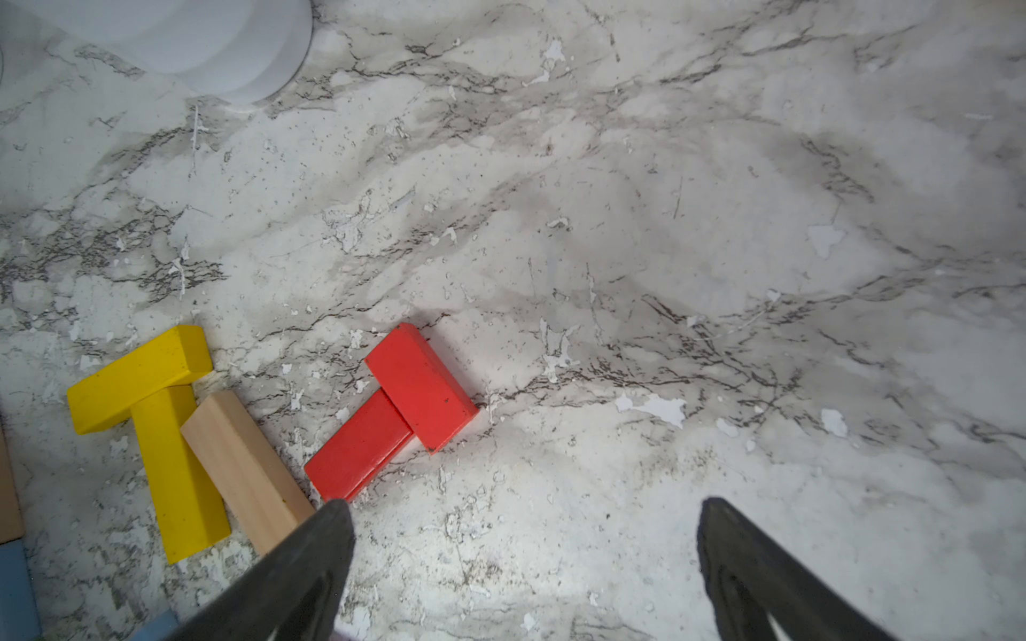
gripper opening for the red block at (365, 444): 0.031m.
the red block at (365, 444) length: 0.060m.
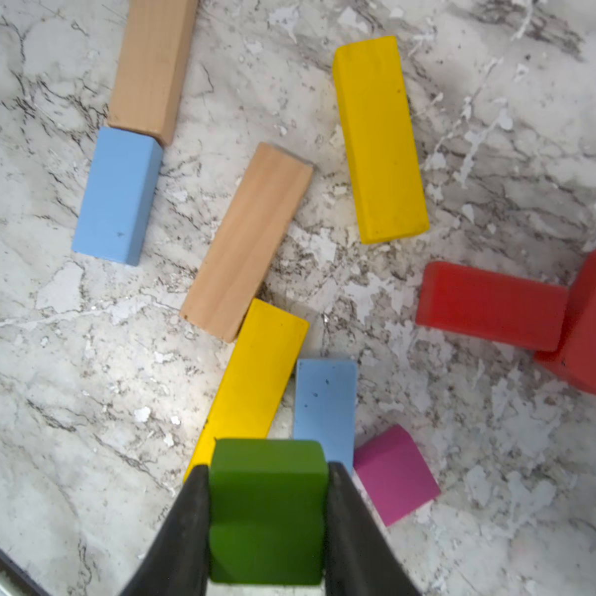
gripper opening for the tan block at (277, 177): 0.030m.
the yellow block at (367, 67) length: 0.092m.
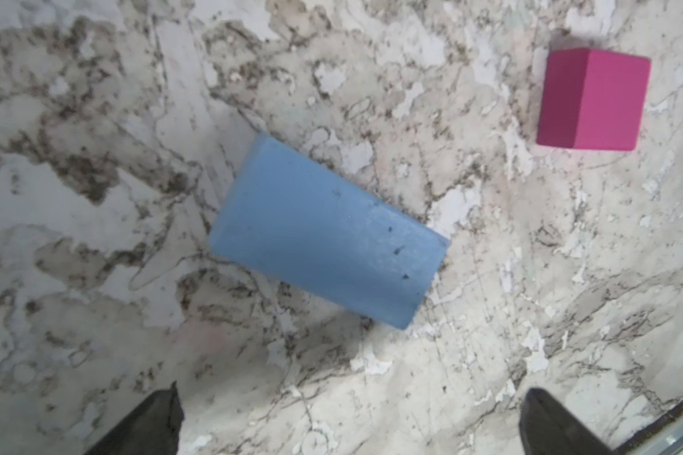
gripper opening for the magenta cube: 0.033m.
